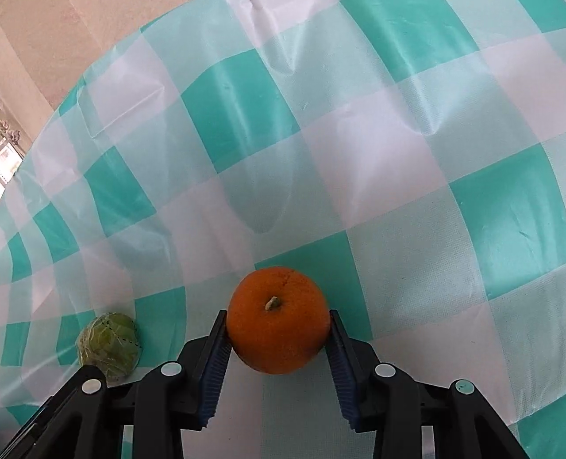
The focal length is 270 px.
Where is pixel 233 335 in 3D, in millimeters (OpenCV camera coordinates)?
(-20, 42, 101)

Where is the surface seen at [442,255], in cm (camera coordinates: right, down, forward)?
(7.0, 1.0, 10.6)

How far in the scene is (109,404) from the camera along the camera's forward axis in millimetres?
57

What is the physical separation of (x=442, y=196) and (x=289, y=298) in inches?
3.24

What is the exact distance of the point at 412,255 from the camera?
0.114m

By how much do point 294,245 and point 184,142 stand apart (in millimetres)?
89

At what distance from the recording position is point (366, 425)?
0.196ft

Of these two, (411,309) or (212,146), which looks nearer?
(411,309)

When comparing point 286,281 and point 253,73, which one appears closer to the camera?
point 286,281

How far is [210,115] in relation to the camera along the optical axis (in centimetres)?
14.3

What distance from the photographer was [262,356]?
9.5 centimetres

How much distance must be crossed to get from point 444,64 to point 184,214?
174mm

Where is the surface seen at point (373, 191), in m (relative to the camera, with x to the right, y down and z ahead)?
(0.044, -0.019, 0.129)

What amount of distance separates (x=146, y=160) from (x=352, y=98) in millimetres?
128

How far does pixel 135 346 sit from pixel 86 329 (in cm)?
4.7

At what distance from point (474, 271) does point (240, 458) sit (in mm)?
137

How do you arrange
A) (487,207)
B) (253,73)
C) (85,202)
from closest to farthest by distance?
(487,207) < (253,73) < (85,202)

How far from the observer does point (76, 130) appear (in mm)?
149

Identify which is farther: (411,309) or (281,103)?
(281,103)

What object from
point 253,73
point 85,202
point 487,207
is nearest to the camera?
point 487,207

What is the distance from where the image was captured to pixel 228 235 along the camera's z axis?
164 mm

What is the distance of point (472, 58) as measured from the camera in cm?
9.2

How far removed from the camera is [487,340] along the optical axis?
0.084 m
